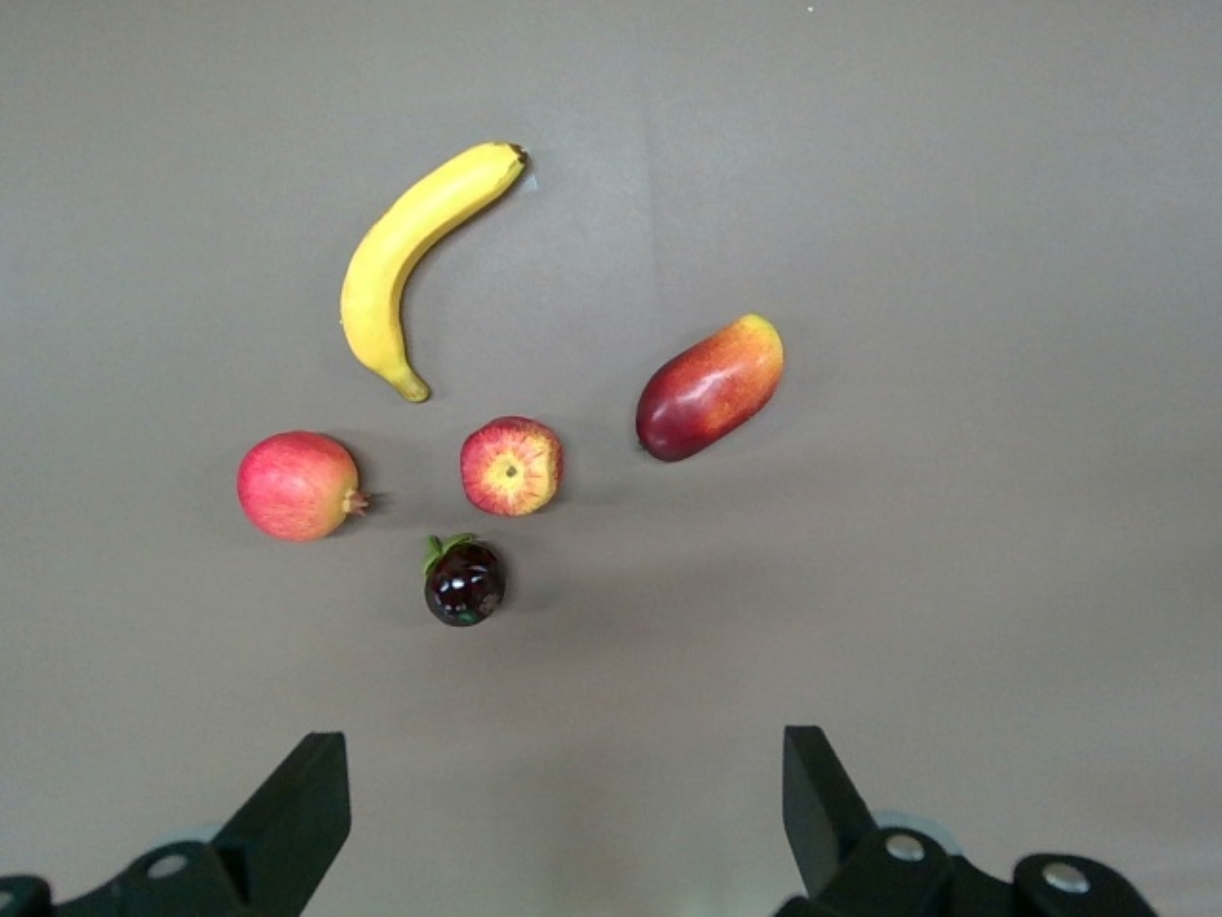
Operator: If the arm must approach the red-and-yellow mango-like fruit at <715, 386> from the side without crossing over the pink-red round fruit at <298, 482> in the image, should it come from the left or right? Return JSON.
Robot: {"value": "right"}
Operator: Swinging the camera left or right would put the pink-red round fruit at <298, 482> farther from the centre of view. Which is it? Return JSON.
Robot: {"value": "right"}
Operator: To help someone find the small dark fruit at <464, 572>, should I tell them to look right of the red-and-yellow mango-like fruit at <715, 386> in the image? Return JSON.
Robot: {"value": "no"}
